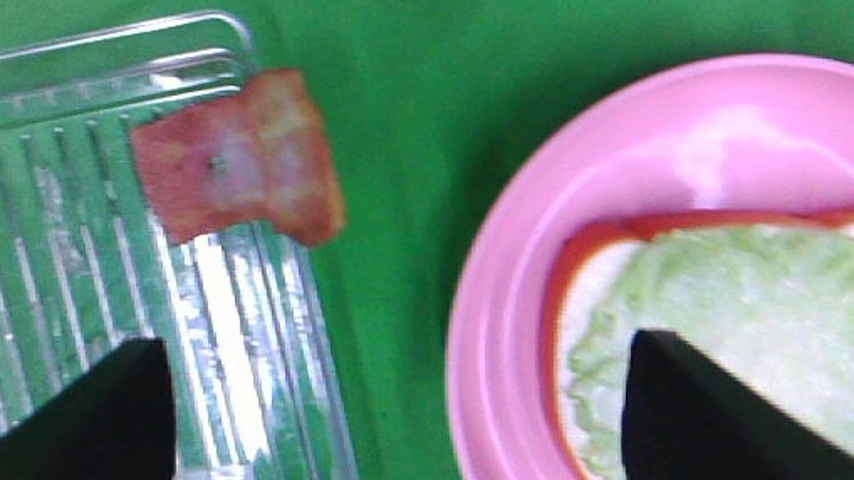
[request] How much more must the gripper move forward for its fingers to be level with the plate at (799, 135) (mm)? Answer in JSON.
[reply] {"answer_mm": 169}
[request] Do I correct left or right to get aligned with the plate at (799, 135)? Answer in JSON.
[reply] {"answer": "right"}
